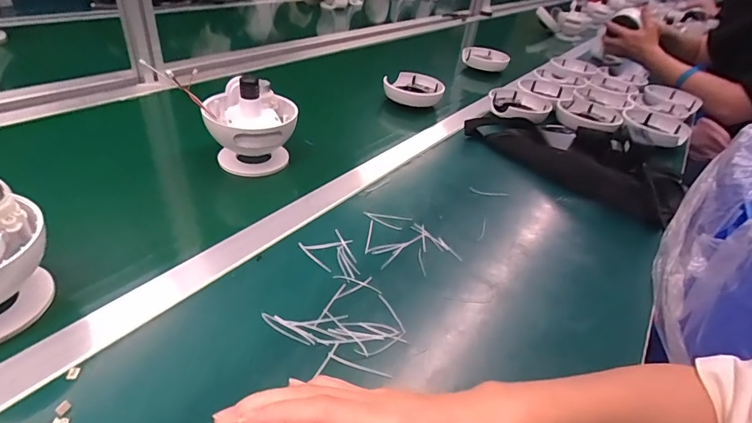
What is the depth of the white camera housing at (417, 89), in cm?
80.5
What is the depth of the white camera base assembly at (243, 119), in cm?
53.4
